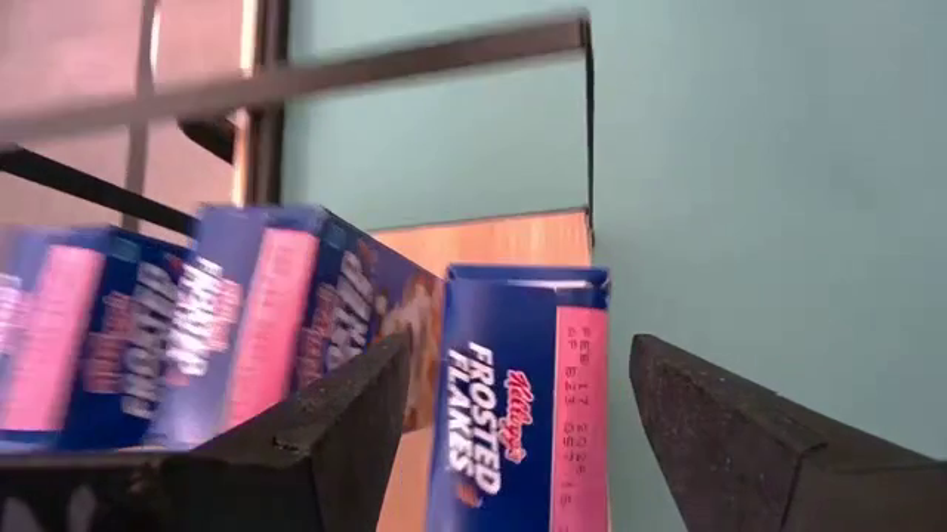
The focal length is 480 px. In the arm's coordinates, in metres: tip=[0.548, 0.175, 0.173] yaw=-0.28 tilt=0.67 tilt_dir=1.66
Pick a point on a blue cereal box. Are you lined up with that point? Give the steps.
Blue cereal box: pixel (521, 438)
Spot straight below the gripper: (521, 354)
Offset right in the image ≈ 0.000 m
Offset up in the image ≈ -0.018 m
Image right, in the arm's axes = (cos(yaw), sin(yaw)) = (cos(-0.28), sin(-0.28)) = (0.961, -0.276)
Image up, in the arm's axes = (-sin(yaw), cos(yaw)) = (0.276, 0.961)
Move = offset right × image right + offset up × image up = 0.000 × (0.961, -0.276) + (-0.018) × (0.276, 0.961) = (-0.005, -0.017) m
New position = tip + move = (0.548, 0.175) + (-0.005, -0.017) = (0.543, 0.158) m
Length of the move = √((-0.005)² + (-0.017)²) = 0.018 m
Lined up (within 0.02 m)? 0.018 < 0.02, so yes
